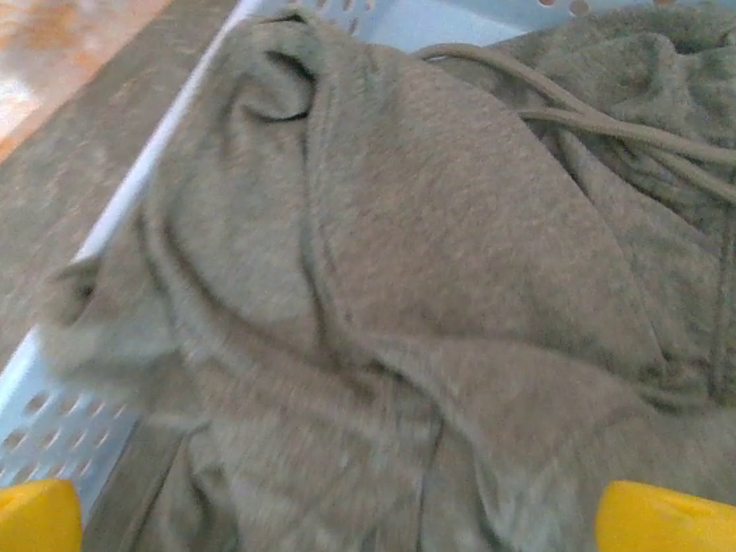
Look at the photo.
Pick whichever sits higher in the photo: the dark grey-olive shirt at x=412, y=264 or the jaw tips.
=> In the photo, the dark grey-olive shirt at x=412, y=264 appears higher than the jaw tips.
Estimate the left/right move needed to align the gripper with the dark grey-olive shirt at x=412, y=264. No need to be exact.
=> Looks like 26 millimetres to the right.
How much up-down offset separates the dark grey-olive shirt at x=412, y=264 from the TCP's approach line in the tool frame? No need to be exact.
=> 8 millimetres up.
